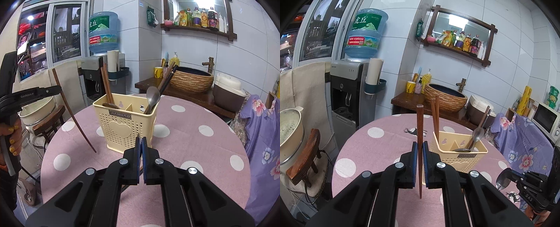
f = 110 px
Which one is more in the foreground, the spot at <346, 97> or the spot at <364, 67>? -> the spot at <364, 67>
Identify whichever of the spot at <424, 154> and the spot at <433, 77> lies farther from the camera. -> the spot at <433, 77>
Ranking the spot at <463, 30> and the spot at <450, 138> by distance from the camera, which comes out farther? -> the spot at <463, 30>
Does the spot at <464, 124> lie beyond 0.4 m of the camera? -> yes
